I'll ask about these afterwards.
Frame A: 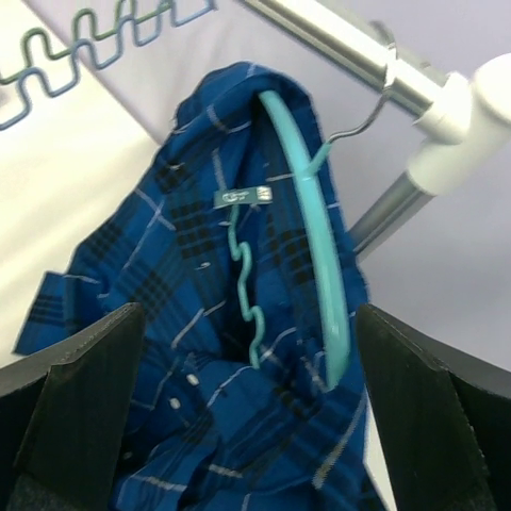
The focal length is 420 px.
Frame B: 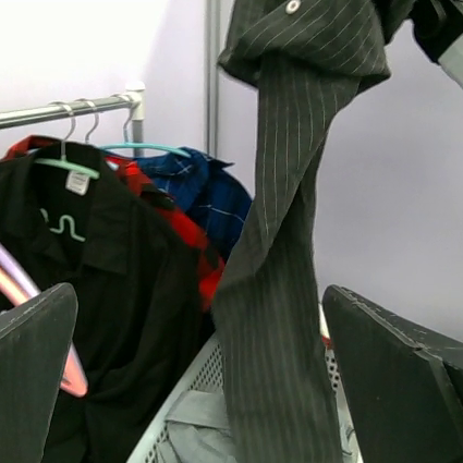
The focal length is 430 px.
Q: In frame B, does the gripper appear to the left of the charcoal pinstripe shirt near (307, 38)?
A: yes
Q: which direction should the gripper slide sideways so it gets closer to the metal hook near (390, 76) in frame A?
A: right
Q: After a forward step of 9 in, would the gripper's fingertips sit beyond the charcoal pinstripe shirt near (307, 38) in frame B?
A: no
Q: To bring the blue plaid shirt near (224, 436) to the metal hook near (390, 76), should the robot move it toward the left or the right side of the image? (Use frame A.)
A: right
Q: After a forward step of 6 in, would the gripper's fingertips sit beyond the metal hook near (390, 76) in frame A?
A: yes
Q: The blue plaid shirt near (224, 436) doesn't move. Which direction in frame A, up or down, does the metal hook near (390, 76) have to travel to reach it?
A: down
